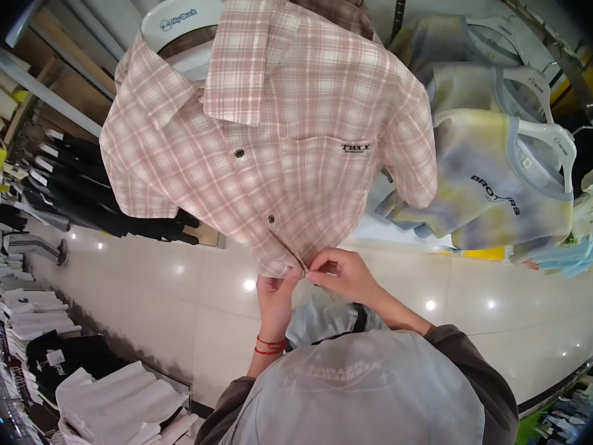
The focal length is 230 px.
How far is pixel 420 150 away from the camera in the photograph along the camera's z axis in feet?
0.644

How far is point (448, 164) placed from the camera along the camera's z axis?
0.316 meters

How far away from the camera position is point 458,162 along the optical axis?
29.8 centimetres

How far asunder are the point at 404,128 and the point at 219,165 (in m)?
0.203

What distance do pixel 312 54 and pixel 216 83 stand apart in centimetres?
7.7

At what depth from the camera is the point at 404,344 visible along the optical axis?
23.0cm

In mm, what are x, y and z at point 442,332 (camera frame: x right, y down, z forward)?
(234, 172, 278)

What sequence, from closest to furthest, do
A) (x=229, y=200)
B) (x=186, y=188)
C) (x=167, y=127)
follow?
1. (x=167, y=127)
2. (x=186, y=188)
3. (x=229, y=200)

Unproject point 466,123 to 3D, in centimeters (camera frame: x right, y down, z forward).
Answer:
(21.9, -13.1, 21.2)

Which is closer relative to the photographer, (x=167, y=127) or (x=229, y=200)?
(x=167, y=127)

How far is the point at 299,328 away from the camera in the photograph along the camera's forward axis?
1.504ft

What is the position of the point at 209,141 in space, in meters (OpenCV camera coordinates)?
(-0.094, -0.088, 0.223)

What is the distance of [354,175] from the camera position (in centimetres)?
29.2

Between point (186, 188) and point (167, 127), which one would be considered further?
point (186, 188)

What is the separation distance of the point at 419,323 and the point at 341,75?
35.3 centimetres

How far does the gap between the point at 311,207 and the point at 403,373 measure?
269mm

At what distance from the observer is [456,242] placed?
574 millimetres

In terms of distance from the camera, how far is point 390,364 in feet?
0.684

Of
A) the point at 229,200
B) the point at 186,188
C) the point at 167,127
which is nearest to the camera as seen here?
the point at 167,127

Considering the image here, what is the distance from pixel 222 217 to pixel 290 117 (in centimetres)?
13.3

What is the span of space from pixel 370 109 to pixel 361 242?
0.975 meters

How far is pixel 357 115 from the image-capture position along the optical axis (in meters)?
0.195
